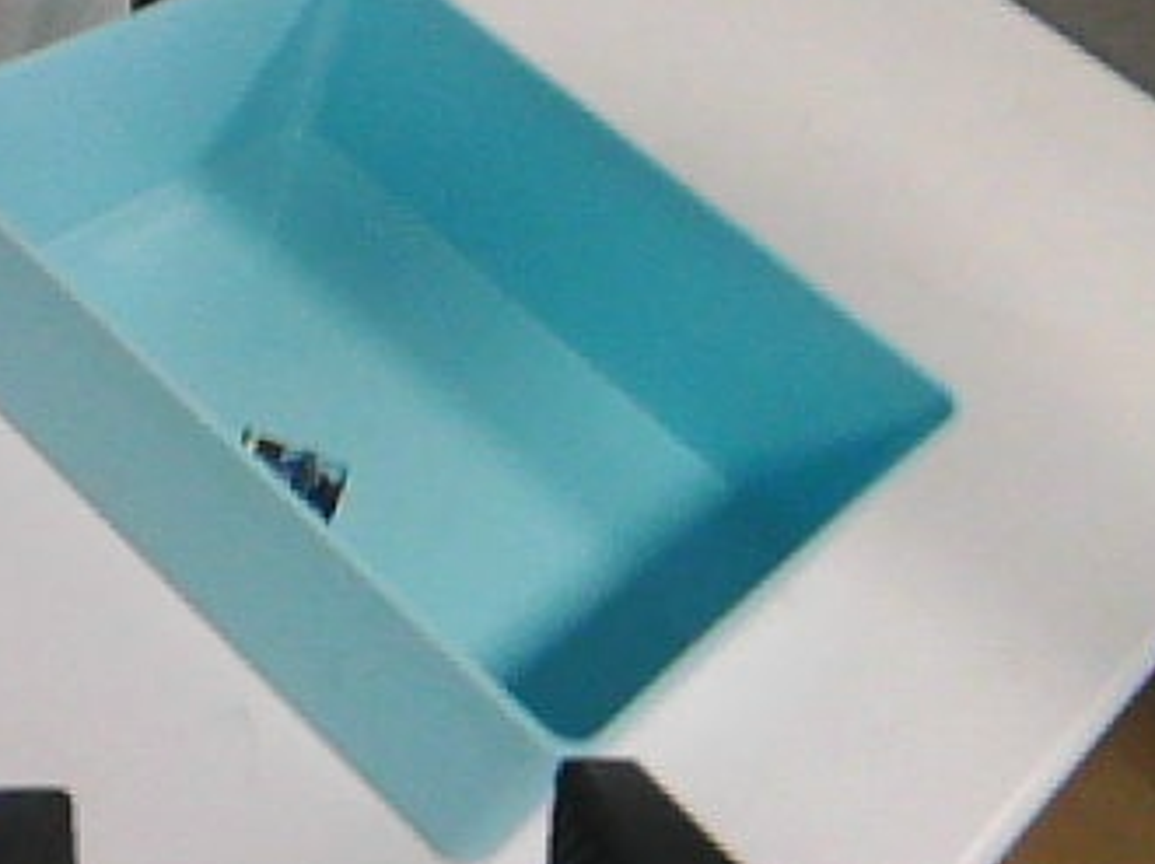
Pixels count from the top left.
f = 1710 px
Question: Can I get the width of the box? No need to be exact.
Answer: 32 cm

